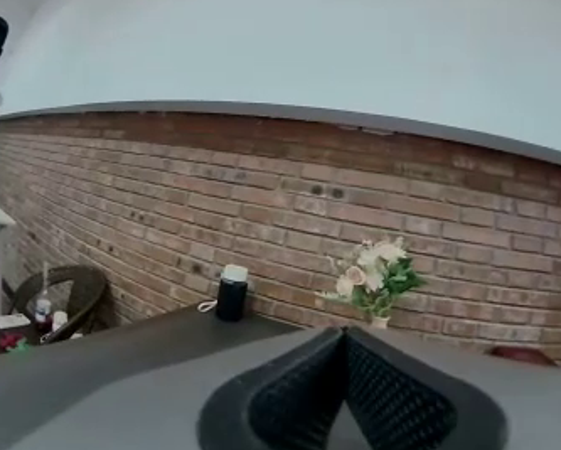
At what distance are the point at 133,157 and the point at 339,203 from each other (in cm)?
98.0

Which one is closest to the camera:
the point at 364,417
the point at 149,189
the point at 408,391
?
the point at 408,391

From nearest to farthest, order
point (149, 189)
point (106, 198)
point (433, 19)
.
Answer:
1. point (433, 19)
2. point (149, 189)
3. point (106, 198)

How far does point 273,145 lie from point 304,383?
87.6 centimetres

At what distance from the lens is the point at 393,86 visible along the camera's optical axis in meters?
0.622

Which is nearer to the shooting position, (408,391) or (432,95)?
(408,391)

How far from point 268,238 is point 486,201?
0.727m

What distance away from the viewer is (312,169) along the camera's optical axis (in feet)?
2.737

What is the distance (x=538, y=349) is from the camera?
1.672 feet

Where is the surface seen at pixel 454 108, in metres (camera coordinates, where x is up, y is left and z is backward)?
(0.326, -0.477, -0.558)

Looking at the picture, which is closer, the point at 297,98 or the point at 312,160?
the point at 297,98

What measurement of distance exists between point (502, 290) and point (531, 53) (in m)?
0.803

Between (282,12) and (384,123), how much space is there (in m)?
0.597

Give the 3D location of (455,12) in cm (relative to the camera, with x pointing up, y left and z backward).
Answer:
(72.2, -55.9, -55.0)

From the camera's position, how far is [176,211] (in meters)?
1.017

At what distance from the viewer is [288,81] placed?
73.7 centimetres

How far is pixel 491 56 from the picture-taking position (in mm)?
511

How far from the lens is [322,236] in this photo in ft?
2.648

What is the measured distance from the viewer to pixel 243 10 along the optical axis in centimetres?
83.8

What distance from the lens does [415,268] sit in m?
0.700

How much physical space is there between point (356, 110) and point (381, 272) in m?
0.456

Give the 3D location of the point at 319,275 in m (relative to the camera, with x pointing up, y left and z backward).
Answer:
(-0.163, -0.120, -0.802)

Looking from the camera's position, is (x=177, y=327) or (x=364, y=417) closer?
(x=364, y=417)
